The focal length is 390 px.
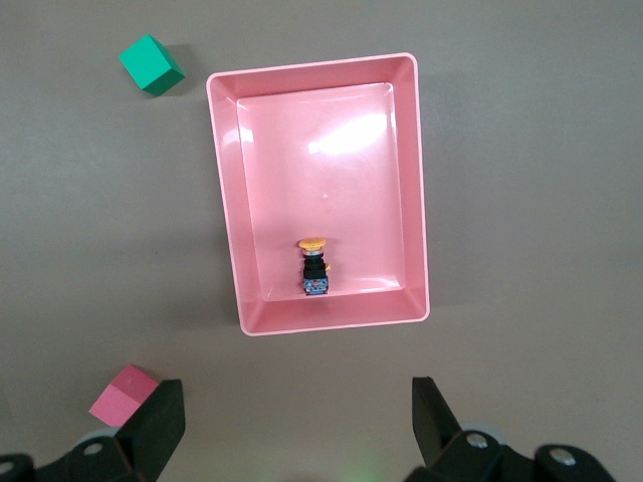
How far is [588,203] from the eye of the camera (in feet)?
1.836

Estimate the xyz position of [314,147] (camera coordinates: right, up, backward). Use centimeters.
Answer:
(-1.2, 13.5, -55.1)

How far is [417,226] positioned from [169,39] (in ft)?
1.370

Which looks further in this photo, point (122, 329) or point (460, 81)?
point (122, 329)

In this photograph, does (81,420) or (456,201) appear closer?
(456,201)

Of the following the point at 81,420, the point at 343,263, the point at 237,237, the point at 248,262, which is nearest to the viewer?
the point at 237,237

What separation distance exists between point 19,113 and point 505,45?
682mm

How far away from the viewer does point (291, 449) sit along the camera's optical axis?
2.116 feet

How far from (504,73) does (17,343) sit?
0.838m

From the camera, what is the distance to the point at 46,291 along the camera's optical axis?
1.955 ft

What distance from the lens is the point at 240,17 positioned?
1.700 feet

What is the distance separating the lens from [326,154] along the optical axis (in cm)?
55.2

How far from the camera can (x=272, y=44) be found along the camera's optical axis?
1.720ft

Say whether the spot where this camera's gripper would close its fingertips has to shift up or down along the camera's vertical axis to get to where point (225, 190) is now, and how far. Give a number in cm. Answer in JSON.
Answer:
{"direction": "up", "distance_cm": 12.4}

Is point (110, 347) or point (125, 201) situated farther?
point (110, 347)

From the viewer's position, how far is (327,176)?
559 millimetres

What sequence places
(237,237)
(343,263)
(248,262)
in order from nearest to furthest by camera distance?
(237,237)
(248,262)
(343,263)

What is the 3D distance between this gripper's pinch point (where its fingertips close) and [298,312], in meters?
0.385

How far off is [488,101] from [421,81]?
98mm

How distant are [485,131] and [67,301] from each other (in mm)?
675

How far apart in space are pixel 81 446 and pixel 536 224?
603mm

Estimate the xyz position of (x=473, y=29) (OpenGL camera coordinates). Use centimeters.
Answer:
(20.1, 28.6, -51.7)

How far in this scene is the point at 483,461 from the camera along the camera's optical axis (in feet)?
0.314

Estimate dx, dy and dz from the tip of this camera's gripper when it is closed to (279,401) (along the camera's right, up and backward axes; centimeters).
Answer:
(-6.0, -19.7, -46.4)

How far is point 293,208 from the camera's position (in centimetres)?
56.9

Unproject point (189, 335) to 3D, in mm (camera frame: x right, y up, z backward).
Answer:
(-211, -146, -608)

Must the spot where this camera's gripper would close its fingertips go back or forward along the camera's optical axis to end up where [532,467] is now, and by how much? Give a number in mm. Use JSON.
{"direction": "back", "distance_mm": 65}
